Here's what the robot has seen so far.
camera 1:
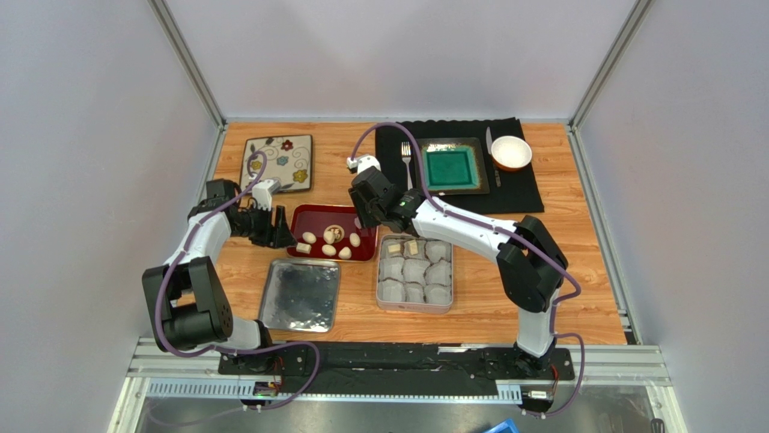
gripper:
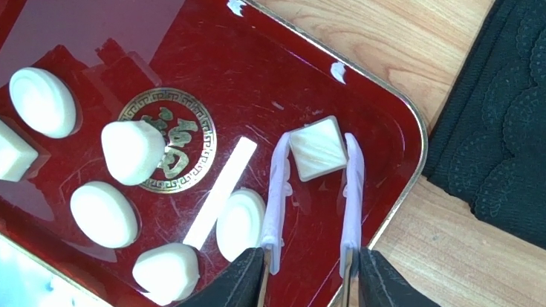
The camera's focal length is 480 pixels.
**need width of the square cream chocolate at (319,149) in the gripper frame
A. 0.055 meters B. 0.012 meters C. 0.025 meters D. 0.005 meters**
C

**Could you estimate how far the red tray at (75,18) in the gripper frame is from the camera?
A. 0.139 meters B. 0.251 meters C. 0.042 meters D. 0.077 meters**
B

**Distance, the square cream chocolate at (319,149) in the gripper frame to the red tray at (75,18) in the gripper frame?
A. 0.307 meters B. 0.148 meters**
B

